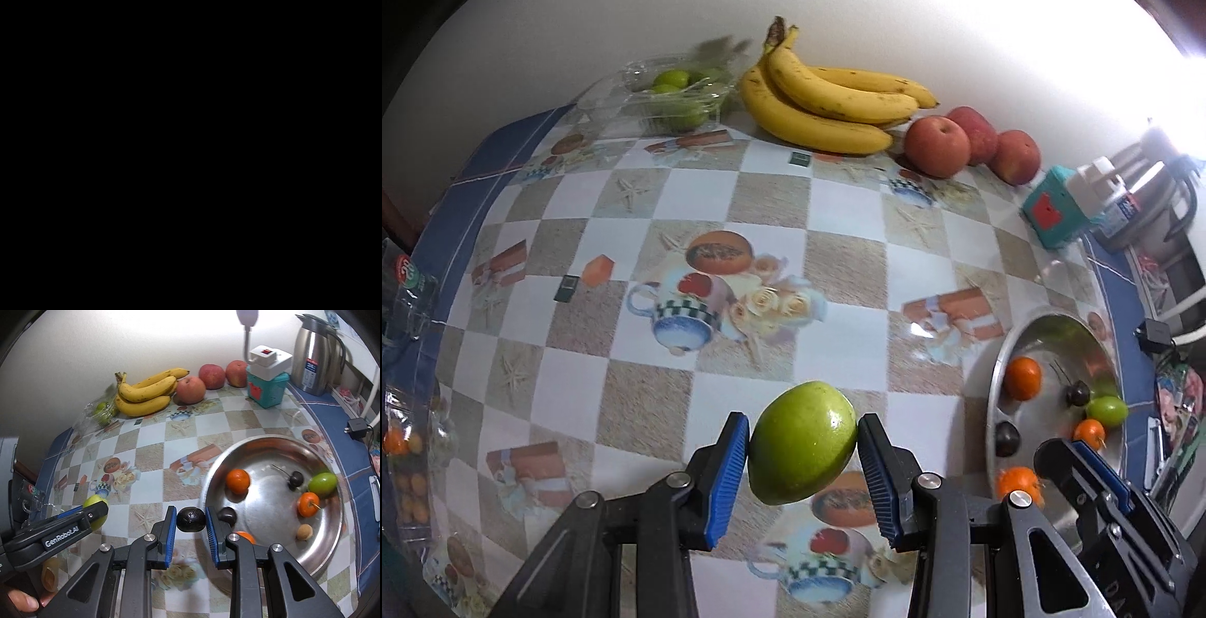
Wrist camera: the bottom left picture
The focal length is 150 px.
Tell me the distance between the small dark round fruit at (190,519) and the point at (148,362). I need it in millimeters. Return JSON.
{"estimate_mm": 460}
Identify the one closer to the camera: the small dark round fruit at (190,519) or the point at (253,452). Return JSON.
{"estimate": "small dark round fruit at (190,519)"}
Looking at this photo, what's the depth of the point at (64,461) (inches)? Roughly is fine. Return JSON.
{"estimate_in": 15}
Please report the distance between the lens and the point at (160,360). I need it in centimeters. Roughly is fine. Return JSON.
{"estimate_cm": 34}
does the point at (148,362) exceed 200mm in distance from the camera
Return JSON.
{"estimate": true}
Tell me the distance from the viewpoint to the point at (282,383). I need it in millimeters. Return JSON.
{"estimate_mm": 220}
